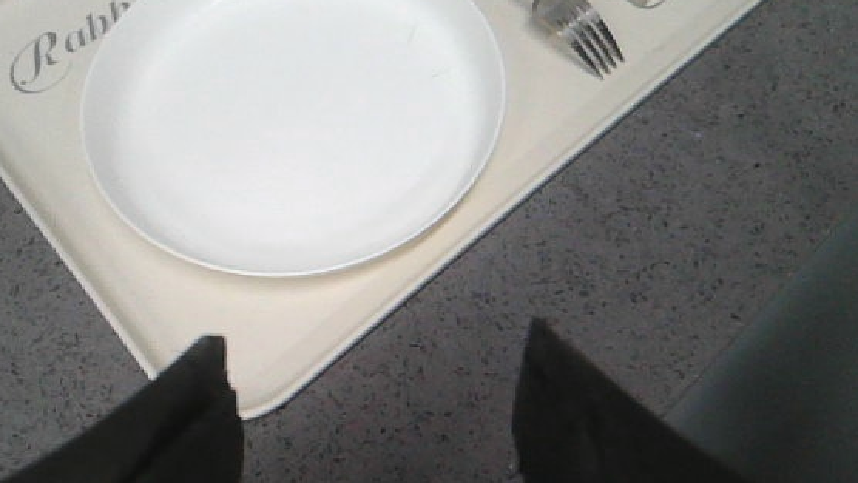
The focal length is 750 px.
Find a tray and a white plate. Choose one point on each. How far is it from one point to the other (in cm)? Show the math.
Tray: pixel (6, 51), depth: about 37.3 cm
White plate: pixel (292, 105), depth: about 34.7 cm
Gap in the image plane: about 14.5 cm
Depth gap = 37.3 - 34.7 = 2.6 cm
Total distance = sqrt(gap in the image plane^2 + depth gap^2) = sqrt(14.5^2 + 2.6^2) = 14.7 cm
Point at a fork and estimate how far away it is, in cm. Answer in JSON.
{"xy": [570, 16], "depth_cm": 34.7}
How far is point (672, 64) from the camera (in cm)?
34.8
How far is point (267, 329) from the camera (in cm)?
29.7
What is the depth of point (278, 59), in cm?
36.0
